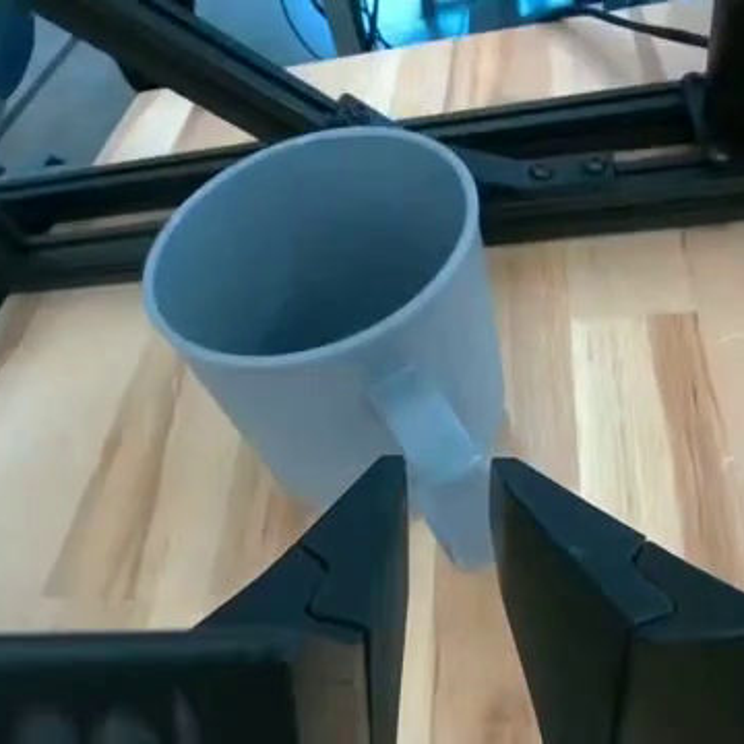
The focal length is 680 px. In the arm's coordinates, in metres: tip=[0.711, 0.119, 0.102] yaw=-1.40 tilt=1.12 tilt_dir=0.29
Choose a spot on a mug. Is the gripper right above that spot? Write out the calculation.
Mug: pixel (317, 282)
Going straight down, the gripper lands at: (524, 672)
Error right in the picture ~ -0.047 m
Error up in the picture ~ 0.105 m
Picture right, in the arm's axes = (cos(yaw), sin(yaw)) = (cos(-1.40), sin(-1.40)) = (0.170, -0.985)
Picture up, in the arm's axes = (-sin(yaw), cos(yaw)) = (0.985, 0.170)
Move = error right * picture right + error up * picture up = -0.047 * (0.170, -0.985) + 0.105 * (0.985, 0.170) = (0.095, 0.064) m
Target = tip + move = (0.711, 0.119) + (0.095, 0.064) = (0.806, 0.183) m
Length of the move = sqrt(0.095**2 + 0.064**2) = 0.115 m
Lined up (within 0.02 m)? 0.115 >= 0.02, so no
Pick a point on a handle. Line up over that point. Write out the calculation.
Handle: pixel (447, 457)
Going straight down, the gripper lands at: (524, 672)
Error right in the picture ~ -0.006 m
Error up in the picture ~ 0.020 m
Picture right, in the arm's axes = (cos(yaw), sin(yaw)) = (cos(-1.40), sin(-1.40)) = (0.170, -0.985)
Picture up, in the arm's axes = (-sin(yaw), cos(yaw)) = (0.985, 0.170)
Move = error right * picture right + error up * picture up = -0.006 * (0.170, -0.985) + 0.020 * (0.985, 0.170) = (0.019, 0.009) m
Target = tip + move = (0.711, 0.119) + (0.019, 0.009) = (0.730, 0.128) m
Length of the move = sqrt(0.019**2 + 0.009**2) = 0.021 m
Lined up to begin with (within 0.02 m)? 0.021 >= 0.02, so no
